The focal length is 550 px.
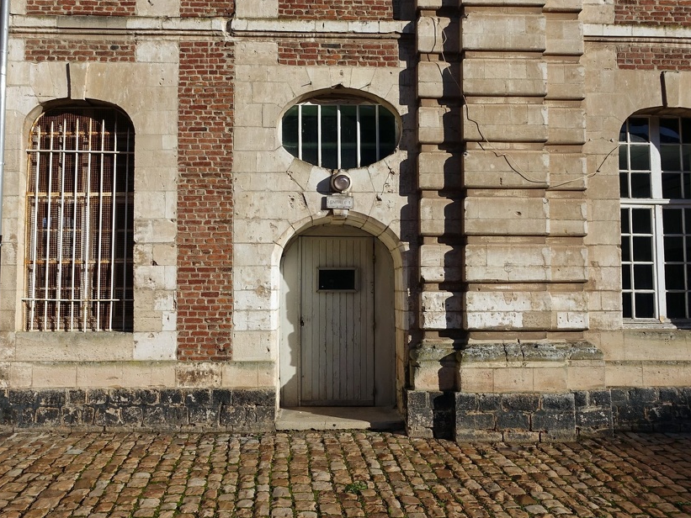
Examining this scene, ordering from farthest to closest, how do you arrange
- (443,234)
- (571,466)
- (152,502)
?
(443,234)
(571,466)
(152,502)

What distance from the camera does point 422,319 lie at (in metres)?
6.36

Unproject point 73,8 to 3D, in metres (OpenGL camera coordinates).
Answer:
(-3.24, 2.98, -6.48)

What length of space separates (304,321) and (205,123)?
2.78 metres

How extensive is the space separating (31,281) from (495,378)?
5482 mm

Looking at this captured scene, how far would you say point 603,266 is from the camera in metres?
6.70

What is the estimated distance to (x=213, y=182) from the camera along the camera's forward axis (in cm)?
645

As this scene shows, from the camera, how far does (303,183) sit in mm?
6506

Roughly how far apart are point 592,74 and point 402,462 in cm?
514

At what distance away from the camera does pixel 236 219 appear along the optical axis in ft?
21.1

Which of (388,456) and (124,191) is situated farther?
(124,191)

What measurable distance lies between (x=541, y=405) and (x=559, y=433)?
0.36 m

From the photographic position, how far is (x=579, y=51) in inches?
259

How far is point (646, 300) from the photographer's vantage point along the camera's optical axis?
706 centimetres

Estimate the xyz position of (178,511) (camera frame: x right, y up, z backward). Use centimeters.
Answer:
(-132, -200, -436)

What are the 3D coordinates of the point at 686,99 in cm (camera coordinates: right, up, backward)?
(421, 197, -689)

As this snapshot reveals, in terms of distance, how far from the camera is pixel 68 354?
6.25m

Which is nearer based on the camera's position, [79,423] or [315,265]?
[79,423]

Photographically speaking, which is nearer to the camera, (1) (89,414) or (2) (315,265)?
(1) (89,414)

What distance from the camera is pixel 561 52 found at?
6.57 metres

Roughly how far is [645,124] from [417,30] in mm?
3249

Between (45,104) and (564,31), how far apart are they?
623 cm

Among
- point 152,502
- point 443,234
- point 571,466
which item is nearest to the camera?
point 152,502
